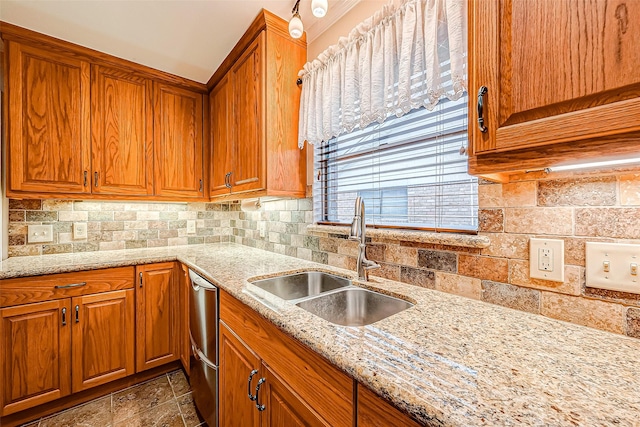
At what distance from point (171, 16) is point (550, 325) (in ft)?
7.45

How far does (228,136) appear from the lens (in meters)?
2.06

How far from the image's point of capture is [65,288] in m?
1.64

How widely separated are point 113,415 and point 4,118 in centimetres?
195

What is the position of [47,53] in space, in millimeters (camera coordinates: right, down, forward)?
(-1789, -1050, 1791)

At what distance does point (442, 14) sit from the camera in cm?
100

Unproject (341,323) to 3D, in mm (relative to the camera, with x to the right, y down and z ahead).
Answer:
(92, 473, 1173)

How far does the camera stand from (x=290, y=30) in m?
1.19

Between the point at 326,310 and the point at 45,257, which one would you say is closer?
the point at 326,310

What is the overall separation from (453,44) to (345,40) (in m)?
0.64

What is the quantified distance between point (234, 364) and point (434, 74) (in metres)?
1.42

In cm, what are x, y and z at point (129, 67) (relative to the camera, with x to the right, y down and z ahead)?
(-143, -110, 205)

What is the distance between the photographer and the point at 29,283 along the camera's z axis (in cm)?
155

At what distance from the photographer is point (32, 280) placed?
155cm

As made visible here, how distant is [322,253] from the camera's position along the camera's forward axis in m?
1.66

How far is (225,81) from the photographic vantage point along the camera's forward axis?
2.10m

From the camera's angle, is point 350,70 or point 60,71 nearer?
point 350,70

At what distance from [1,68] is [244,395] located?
253 centimetres

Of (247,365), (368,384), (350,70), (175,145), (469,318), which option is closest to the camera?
(368,384)

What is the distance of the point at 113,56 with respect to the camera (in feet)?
6.50

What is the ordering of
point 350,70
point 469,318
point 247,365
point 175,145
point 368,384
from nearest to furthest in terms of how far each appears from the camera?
1. point 368,384
2. point 469,318
3. point 247,365
4. point 350,70
5. point 175,145

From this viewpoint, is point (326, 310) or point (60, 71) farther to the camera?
point (60, 71)

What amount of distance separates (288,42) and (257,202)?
3.71 ft
